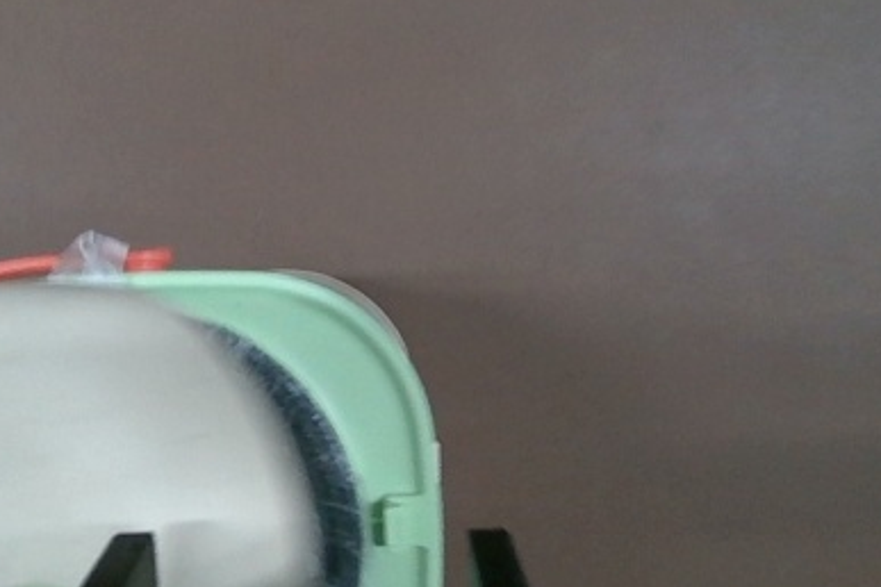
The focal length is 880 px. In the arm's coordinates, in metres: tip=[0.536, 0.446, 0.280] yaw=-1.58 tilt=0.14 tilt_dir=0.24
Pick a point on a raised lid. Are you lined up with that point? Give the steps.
Raised lid: at (12, 449)
Going straight down, the gripper lands at: (354, 435)
Offset right in the image ≈ -0.064 m
Offset up in the image ≈ 0.013 m
Image right, in the arm's axes = (cos(yaw), sin(yaw)) = (cos(-1.58), sin(-1.58)) = (-0.009, -1.000)
Image up, in the arm's axes = (-sin(yaw), cos(yaw)) = (1.000, -0.009)
Move = offset right · image right + offset up · image up = -0.064 · (-0.009, -1.000) + 0.013 · (1.000, -0.009) = (0.014, 0.064) m
New position = tip + move = (0.536, 0.446) + (0.014, 0.064) = (0.550, 0.510) m
Length of the move = √(0.014² + 0.064²) = 0.066 m
Lined up (within 0.02 m)? 0.066 ≥ 0.02, so no
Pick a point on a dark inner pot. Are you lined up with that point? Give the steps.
Dark inner pot: at (326, 499)
Going straight down, the gripper lands at: (354, 435)
Offset right in the image ≈ -0.008 m
Offset up in the image ≈ -0.018 m
Image right, in the arm's axes = (cos(yaw), sin(yaw)) = (cos(-1.58), sin(-1.58)) = (-0.009, -1.000)
Image up, in the arm's axes = (-sin(yaw), cos(yaw)) = (1.000, -0.009)
Move = offset right · image right + offset up · image up = -0.008 · (-0.009, -1.000) + (-0.018) · (1.000, -0.009) = (-0.018, 0.008) m
New position = tip + move = (0.536, 0.446) + (-0.018, 0.008) = (0.518, 0.454) m
Length of the move = √((-0.018)² + 0.008²) = 0.01970 m
Lined up (within 0.02 m)? 0.01970 < 0.02, so yes
